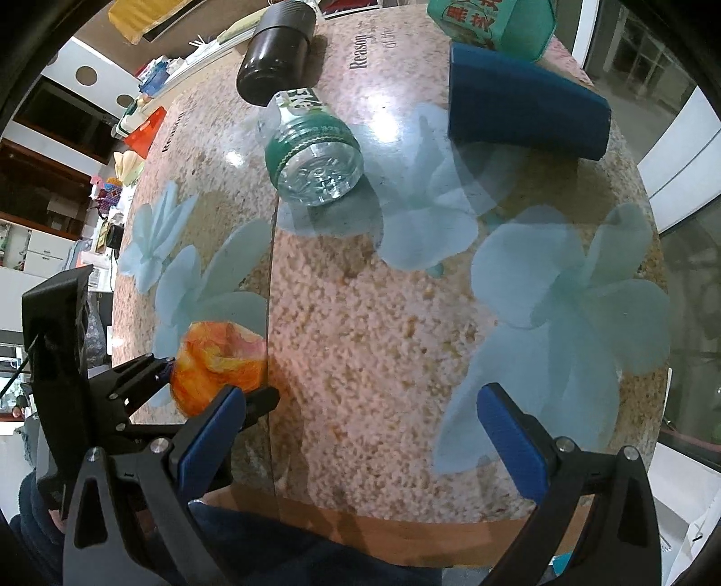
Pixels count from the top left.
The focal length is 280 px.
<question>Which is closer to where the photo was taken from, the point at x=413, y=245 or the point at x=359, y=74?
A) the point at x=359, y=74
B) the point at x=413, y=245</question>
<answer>B) the point at x=413, y=245</answer>
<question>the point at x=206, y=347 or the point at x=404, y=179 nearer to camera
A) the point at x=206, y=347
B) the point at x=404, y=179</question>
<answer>A) the point at x=206, y=347</answer>
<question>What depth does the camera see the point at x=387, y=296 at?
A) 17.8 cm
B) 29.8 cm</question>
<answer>A) 17.8 cm</answer>
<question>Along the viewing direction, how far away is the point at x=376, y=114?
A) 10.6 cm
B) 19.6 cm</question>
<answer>B) 19.6 cm</answer>
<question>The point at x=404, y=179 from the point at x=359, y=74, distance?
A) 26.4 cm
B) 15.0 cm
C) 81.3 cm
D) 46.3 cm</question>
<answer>B) 15.0 cm</answer>
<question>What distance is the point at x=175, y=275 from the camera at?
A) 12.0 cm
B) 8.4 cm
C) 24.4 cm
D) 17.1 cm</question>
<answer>C) 24.4 cm</answer>
